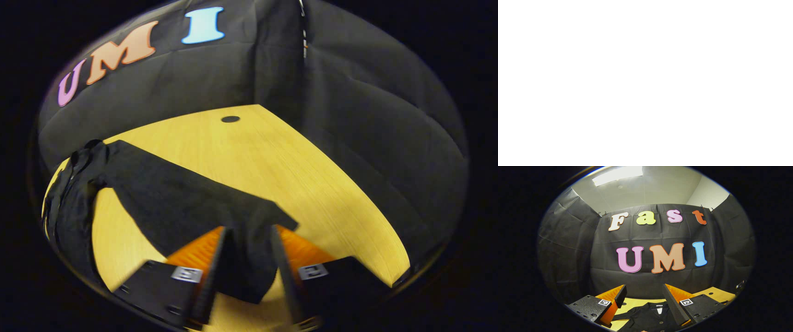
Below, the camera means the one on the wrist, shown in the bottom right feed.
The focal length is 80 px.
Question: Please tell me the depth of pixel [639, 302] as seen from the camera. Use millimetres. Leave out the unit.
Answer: 517

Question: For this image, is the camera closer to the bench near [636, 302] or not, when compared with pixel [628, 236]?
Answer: yes

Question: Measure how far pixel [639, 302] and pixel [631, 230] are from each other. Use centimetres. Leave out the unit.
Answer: 85.7

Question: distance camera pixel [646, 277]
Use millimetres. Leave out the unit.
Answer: 636

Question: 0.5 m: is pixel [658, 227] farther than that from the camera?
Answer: yes

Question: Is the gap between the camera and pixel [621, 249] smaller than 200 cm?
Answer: yes

